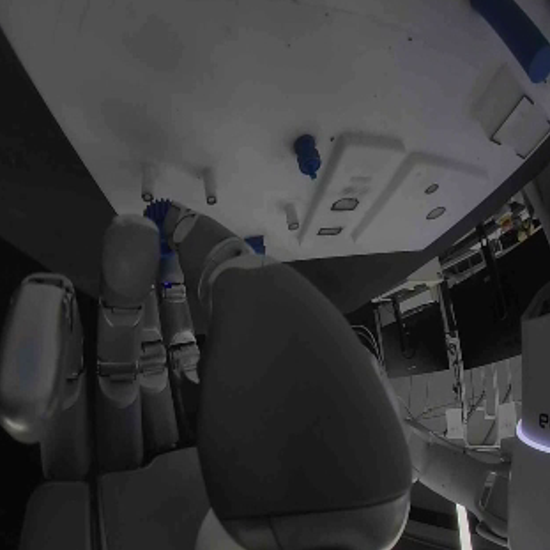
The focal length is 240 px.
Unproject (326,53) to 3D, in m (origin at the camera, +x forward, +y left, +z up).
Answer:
(0.098, -0.029, 0.084)

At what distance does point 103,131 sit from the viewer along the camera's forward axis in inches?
3.79

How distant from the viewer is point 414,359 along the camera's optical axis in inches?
56.54

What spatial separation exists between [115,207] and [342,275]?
1.108 ft

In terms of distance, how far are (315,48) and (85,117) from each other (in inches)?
4.54

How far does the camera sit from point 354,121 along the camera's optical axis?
136mm

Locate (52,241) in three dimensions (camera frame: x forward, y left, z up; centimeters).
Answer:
(15.3, 20.1, 3.1)

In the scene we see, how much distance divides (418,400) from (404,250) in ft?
9.908

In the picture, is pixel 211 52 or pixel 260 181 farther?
pixel 260 181

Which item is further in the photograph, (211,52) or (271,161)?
(271,161)

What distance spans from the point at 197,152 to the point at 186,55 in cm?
5.3

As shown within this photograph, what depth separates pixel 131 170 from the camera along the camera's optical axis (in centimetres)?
12.5

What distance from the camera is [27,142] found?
3.04 inches

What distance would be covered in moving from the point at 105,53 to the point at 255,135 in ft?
0.286

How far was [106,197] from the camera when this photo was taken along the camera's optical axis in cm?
13.4

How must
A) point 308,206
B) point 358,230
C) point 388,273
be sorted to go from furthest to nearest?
point 388,273, point 358,230, point 308,206

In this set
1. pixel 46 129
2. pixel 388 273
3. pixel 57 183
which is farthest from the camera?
pixel 388 273

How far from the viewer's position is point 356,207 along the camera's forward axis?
20.9 cm

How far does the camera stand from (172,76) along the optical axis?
0.293ft

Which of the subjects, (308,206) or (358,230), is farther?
(358,230)

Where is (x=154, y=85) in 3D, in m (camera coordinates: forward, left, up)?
(0.089, 0.051, 0.073)

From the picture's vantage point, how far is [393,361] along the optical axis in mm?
1610

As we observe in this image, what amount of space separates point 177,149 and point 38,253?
186mm
